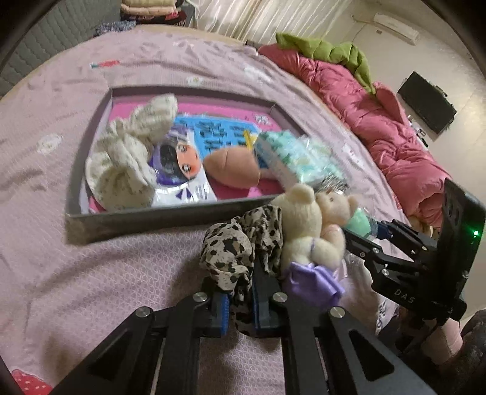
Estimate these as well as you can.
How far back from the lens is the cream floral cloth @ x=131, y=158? 91mm.
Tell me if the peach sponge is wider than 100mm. No.
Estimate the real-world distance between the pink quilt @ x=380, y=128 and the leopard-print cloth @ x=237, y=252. 833mm.
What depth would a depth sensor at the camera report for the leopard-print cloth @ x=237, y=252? 90mm.
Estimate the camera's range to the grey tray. 117mm.
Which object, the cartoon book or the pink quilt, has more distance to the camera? The pink quilt.
